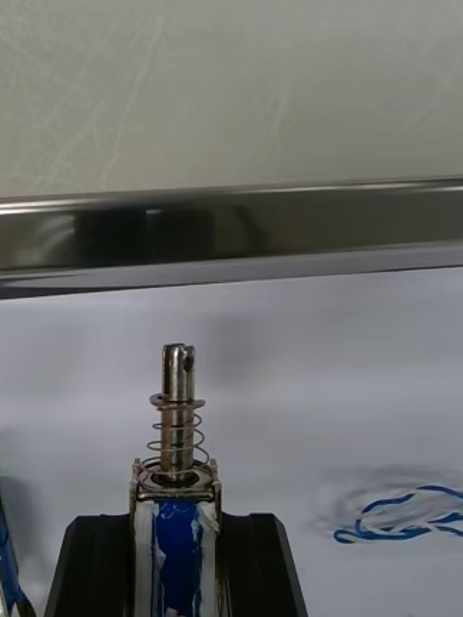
Check whether the spot at x=0, y=36 lies at a greater depth than the spot at x=128, y=351. (Y/N)

N

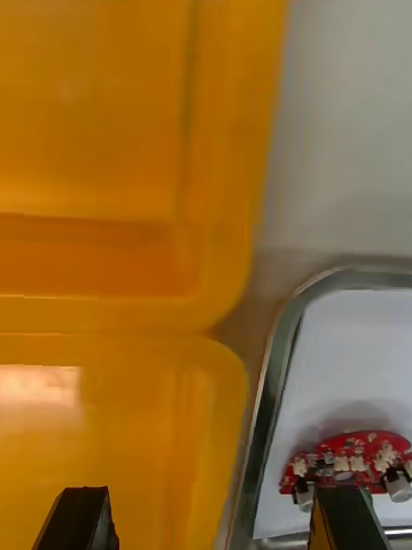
Check whether the spot at x=64, y=337 lies at a greater depth than the spot at x=17, y=230. (Y/N)

N

